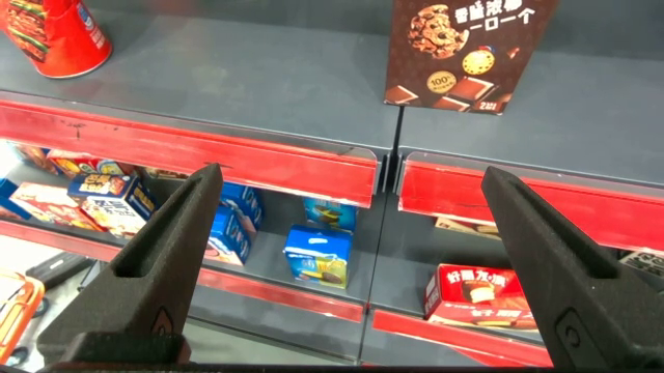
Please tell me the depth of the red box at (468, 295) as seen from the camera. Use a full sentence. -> The camera sees the red box at (468, 295) at a depth of 0.488 meters.
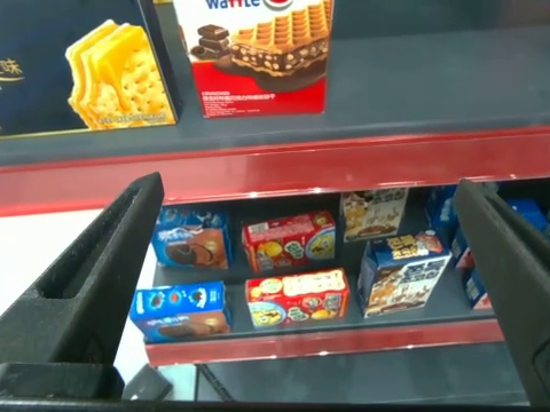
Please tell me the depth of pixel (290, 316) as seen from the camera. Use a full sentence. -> The camera sees pixel (290, 316) at a depth of 0.542 meters.
